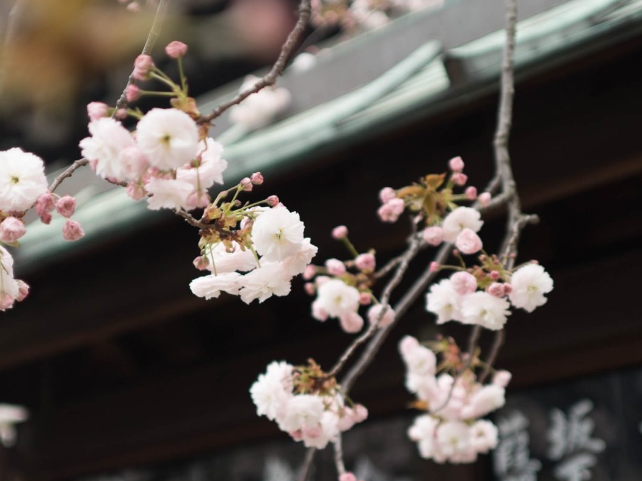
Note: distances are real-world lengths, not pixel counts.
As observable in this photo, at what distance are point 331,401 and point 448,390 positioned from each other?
1.52 feet

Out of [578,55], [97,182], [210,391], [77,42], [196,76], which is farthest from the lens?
[196,76]

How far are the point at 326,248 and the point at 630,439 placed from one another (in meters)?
1.19

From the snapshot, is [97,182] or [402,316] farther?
[97,182]

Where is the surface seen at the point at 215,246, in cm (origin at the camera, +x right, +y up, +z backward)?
(-18, -1, -197)

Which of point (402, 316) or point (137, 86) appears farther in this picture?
point (402, 316)

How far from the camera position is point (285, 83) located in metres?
5.98

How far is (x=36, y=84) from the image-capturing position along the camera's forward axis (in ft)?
3.36

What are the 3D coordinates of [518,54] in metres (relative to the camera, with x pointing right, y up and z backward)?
(0.50, 0.48, -3.00)

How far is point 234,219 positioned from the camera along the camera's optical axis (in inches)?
70.8

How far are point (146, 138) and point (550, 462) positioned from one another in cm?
274

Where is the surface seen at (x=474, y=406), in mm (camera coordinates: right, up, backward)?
(393, -428, -2958)

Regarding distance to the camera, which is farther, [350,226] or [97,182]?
[97,182]

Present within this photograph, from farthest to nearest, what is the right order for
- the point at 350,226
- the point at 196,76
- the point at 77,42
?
the point at 196,76 → the point at 350,226 → the point at 77,42

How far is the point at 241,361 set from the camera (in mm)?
4784

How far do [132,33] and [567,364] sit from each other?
315 centimetres

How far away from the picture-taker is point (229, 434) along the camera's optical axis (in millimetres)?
4873

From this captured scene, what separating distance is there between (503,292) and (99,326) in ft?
7.58

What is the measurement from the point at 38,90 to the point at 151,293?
3184 millimetres

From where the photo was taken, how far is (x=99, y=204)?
417 centimetres

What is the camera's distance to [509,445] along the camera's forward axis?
407 centimetres

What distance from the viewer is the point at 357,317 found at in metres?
2.65

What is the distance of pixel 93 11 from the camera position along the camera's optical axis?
1.04 m
